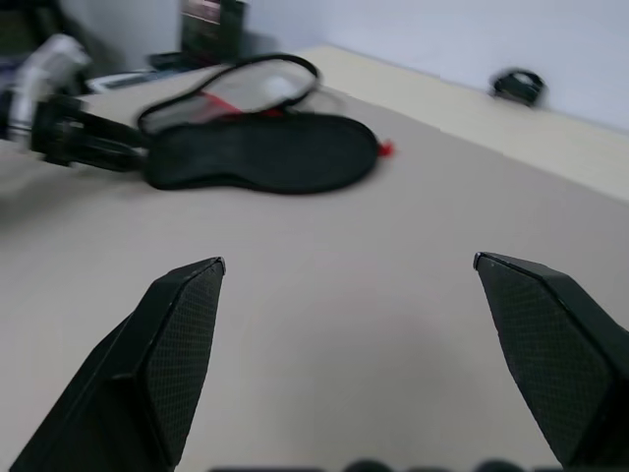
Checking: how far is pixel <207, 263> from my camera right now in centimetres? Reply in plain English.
Looks like 9.4 centimetres.

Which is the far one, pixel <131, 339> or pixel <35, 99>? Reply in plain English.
pixel <35, 99>

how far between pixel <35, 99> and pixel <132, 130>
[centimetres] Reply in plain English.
My estimate is 8.6 centimetres.

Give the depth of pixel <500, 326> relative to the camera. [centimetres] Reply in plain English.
It's 9.2 centimetres away.

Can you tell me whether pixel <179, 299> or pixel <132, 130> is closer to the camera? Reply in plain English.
Pixel <179, 299> is the nearer one.

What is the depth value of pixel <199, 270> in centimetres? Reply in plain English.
About 8.7 centimetres.

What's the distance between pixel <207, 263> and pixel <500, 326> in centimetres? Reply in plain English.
Best guess: 7.2 centimetres.

